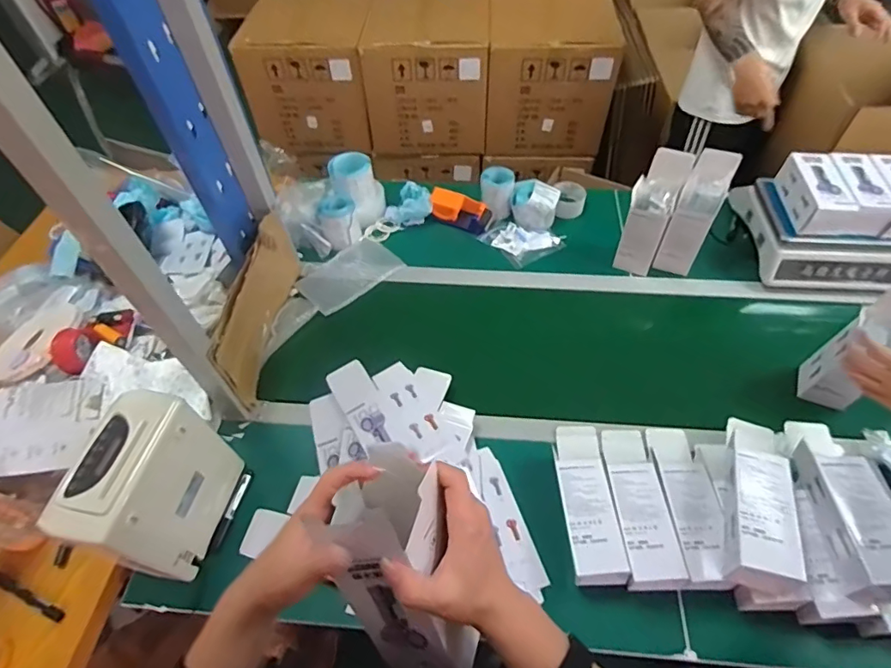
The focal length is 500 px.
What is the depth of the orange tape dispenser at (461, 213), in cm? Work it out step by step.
Edges: (430, 199), (490, 221)
Actual size ~ 15.3 cm
Size in the image = sqrt((490 - 430)**2 + (221 - 199)**2) = 64 px
Distance = focal length * actual size / size in the image = 500 * 15.3 / 64 = 119.5 cm
